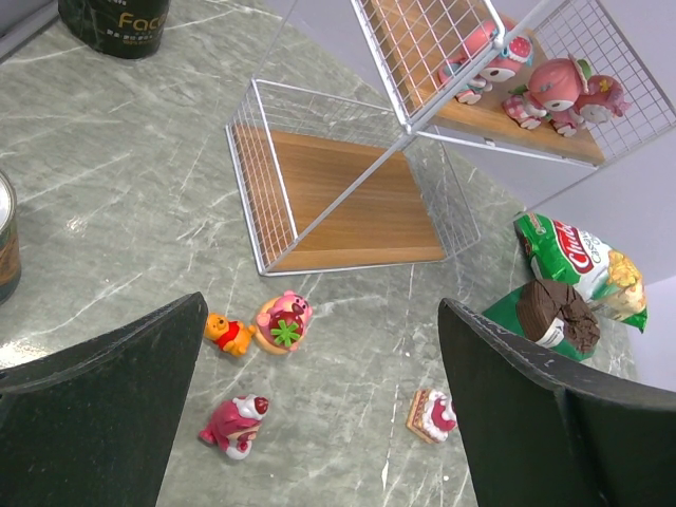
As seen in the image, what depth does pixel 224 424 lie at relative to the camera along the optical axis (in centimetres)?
31.9

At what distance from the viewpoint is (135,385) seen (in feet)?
0.325

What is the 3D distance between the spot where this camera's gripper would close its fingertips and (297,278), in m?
0.320

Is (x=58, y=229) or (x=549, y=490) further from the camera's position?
(x=58, y=229)

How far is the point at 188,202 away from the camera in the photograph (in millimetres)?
431

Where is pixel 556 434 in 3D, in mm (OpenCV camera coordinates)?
(37, 30, 69)

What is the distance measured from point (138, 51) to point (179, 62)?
0.177ft

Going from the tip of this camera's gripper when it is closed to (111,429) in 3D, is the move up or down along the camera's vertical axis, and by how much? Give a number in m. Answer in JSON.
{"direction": "down", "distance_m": 0.020}

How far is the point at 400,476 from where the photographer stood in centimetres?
43.3

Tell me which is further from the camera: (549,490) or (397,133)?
(397,133)

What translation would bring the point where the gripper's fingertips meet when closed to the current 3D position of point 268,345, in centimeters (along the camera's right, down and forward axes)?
(-5.9, 6.9, 24.9)

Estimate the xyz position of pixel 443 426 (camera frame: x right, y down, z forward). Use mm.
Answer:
(115, 183, 443)

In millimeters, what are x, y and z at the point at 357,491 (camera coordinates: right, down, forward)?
(21, 230, 401)

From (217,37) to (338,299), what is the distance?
15.41 inches

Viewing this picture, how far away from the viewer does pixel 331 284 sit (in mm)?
489

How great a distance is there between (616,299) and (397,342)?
19.12 inches

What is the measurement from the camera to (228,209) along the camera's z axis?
0.454m

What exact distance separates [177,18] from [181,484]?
540mm

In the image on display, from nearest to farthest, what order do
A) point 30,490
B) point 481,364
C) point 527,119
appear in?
point 30,490 < point 481,364 < point 527,119

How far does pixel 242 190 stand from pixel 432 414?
32.7 centimetres

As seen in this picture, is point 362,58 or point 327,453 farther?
point 362,58

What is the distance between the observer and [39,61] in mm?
404

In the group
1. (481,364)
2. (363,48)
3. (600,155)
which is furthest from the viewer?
(363,48)

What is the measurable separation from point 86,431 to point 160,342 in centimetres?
3.4

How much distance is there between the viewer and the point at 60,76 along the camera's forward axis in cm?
41.0

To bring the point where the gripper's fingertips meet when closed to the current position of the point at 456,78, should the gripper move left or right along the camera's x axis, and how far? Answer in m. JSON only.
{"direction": "right", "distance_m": 0.073}

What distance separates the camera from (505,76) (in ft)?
0.925
